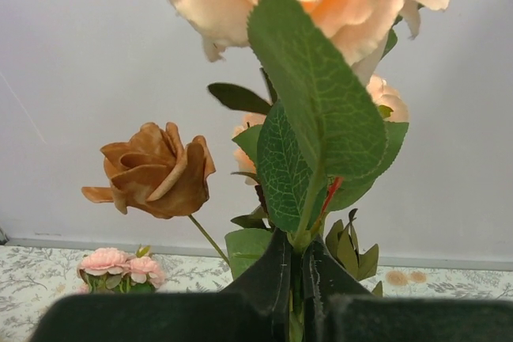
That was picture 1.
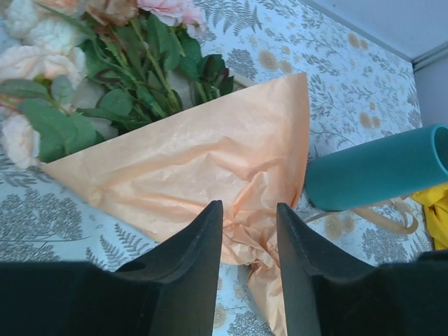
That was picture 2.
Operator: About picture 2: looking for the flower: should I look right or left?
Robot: Left.
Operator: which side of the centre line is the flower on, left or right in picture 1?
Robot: Left.
